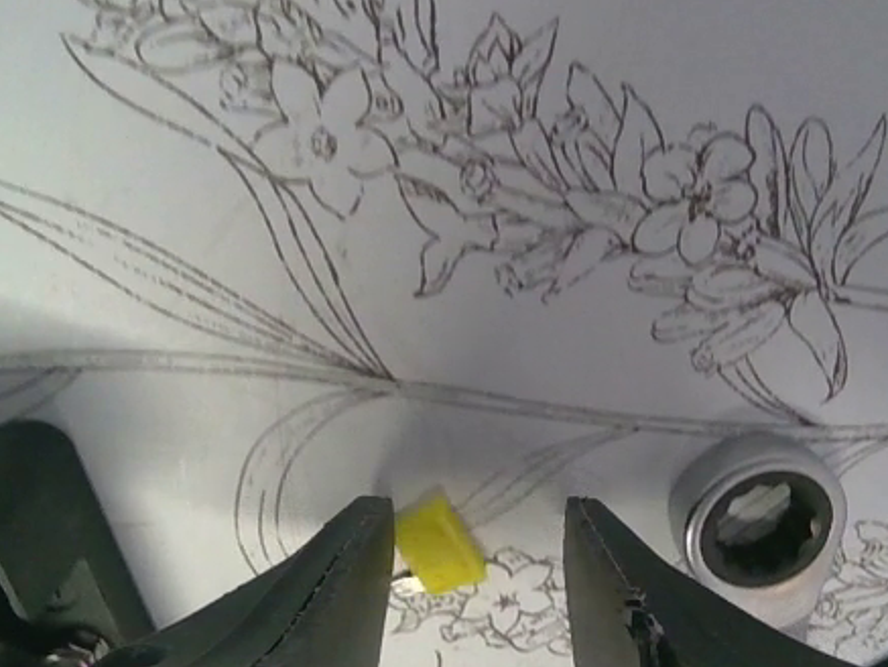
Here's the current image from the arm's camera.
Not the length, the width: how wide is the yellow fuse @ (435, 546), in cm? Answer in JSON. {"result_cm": 1.3}
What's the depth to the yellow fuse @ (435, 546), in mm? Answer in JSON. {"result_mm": 154}
